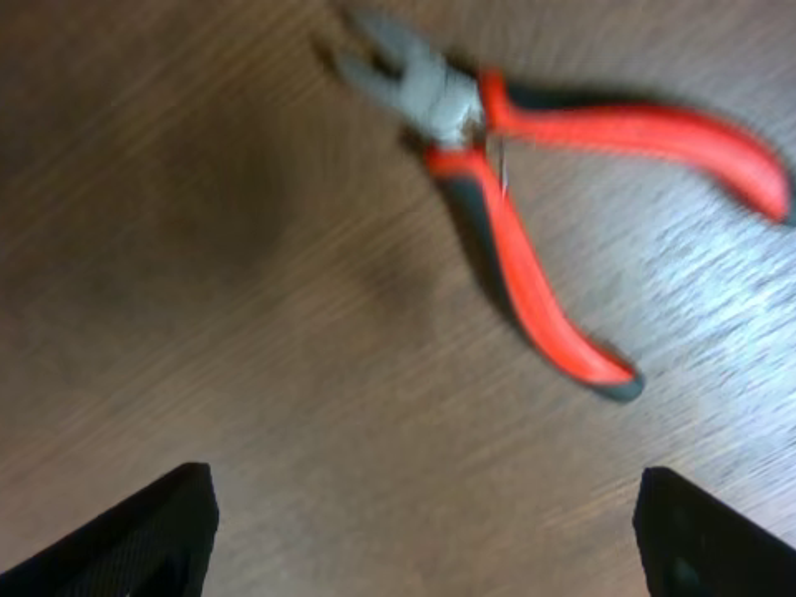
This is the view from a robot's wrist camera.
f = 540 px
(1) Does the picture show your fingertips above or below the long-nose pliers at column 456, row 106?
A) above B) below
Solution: B
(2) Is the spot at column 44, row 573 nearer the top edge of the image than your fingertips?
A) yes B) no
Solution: B
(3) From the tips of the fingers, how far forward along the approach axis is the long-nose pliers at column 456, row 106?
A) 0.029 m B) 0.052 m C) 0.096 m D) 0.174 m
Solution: B
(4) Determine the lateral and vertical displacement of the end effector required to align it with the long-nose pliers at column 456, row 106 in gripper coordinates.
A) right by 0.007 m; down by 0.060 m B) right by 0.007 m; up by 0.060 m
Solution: B
